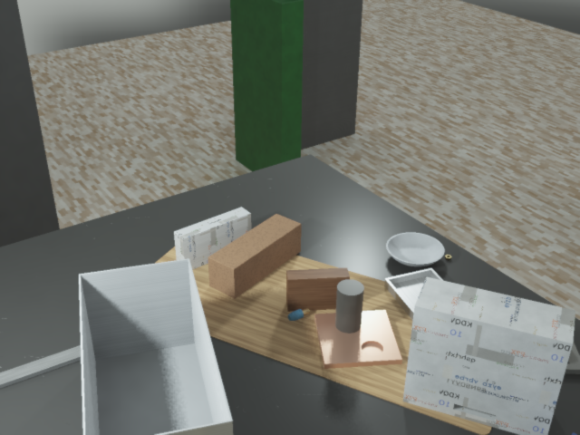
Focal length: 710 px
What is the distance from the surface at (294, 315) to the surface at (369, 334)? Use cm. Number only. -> 12
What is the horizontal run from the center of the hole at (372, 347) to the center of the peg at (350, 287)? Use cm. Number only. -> 6
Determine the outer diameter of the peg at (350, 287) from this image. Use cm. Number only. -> 4
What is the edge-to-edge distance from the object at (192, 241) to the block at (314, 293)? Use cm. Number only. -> 16
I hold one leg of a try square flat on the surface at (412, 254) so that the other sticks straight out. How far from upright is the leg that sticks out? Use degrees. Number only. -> 0
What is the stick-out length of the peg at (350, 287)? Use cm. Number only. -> 7
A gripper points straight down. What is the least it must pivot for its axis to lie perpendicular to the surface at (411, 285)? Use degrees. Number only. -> 0
